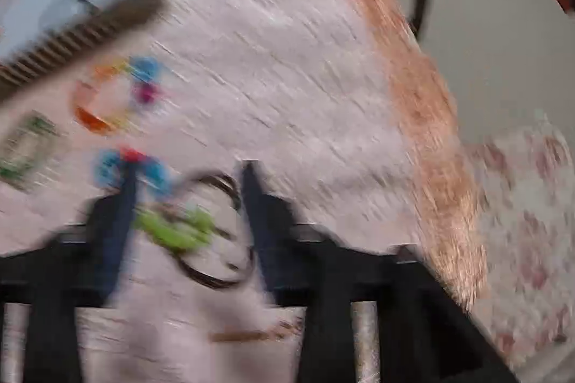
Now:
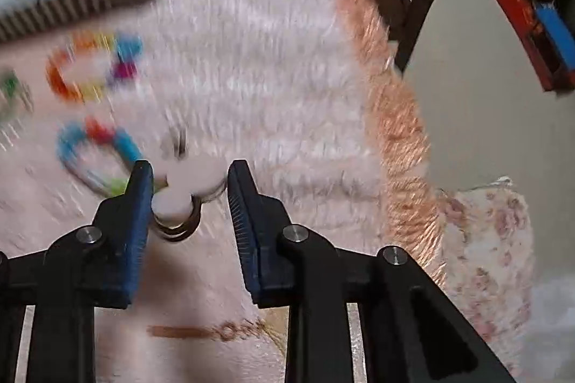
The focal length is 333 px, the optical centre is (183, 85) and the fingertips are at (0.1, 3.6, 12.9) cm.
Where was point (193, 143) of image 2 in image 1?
[227, 155]
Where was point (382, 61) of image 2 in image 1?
[399, 35]
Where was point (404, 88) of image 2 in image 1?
[424, 59]
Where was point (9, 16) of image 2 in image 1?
[23, 57]
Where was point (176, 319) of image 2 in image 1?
[233, 324]
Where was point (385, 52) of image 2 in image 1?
[401, 24]
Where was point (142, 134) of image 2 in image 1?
[174, 155]
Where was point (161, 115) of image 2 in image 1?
[190, 132]
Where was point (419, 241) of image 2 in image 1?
[456, 217]
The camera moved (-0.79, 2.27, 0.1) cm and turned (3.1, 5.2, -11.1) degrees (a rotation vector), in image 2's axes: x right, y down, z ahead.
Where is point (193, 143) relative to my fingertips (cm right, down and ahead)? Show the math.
In image 1: (227, 155)
Lens distortion: small
Without the rotation = (227, 155) rotated by (-3.1, -5.2, 11.1) degrees = (181, 178)
Parallax in y = 178 - 143 = 35 px
Pixels from centre = 178 - 85 = 93 px
Depth = (focal length * move down - pixels from centre * move ahead) / parallax = (333 * 2.27 - 93 * 0.1) / 35 = (755.91 - 9.3) / 35 = 746.61 / 35 = 21.3 cm
Right of the camera = (x - centre x) * depth / focal length = (193 - 183) * 21.3 / 333 = 0.6 cm
Down from the camera = (y - centre y) * depth / focal length = (143 - 85) * 21.3 / 333 = 3.7 cm
From the fingertips = (right, down, depth) - fingertips = (0.6, 3.7, 21.3) - (0.1, 3.6, 12.9) = (0.5, 0.1, 8.4) cm
Between the fingers? no
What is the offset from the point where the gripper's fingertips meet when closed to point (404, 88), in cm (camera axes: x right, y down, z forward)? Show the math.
In image 1: (424, 59)
Lens distortion: too large to triangulate
Depth: about 20.1 cm
Right of the camera: about 15.8 cm
Down from the camera: about 0.2 cm
From the fingertips = (right, down, depth) - fingertips = (15.8, 0.2, 20.1) - (0.1, 3.6, 12.9) = (15.7, -3.4, 7.2) cm
Between the fingers? no
